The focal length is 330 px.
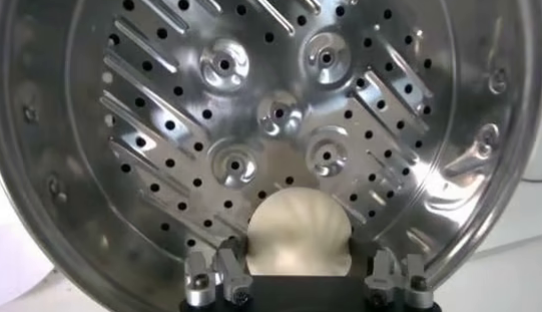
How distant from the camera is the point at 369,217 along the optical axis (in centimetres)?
28.0

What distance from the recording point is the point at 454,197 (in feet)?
0.785

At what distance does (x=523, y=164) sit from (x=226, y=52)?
205 millimetres

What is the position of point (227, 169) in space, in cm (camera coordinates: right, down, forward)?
(-3.3, 1.0, 25.6)

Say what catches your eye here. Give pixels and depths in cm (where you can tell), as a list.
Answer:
- baozi (295, 231)
- steamer (259, 101): 24.3 cm

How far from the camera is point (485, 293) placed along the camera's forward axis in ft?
1.446

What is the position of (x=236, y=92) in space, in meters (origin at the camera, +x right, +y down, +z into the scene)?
(-0.024, -0.045, 0.239)

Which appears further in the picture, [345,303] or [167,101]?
[167,101]

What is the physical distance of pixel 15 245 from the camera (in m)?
0.389

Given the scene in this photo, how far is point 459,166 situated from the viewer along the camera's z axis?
0.245 m

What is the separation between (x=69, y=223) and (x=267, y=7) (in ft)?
0.598

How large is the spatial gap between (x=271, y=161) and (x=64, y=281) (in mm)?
343

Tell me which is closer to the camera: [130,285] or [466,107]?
[130,285]

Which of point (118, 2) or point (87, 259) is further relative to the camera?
point (118, 2)

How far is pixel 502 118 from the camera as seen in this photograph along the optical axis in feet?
0.698

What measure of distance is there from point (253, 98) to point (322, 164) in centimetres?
7.5

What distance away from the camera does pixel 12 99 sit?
16.7 cm

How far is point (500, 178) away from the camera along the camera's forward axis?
0.206 m
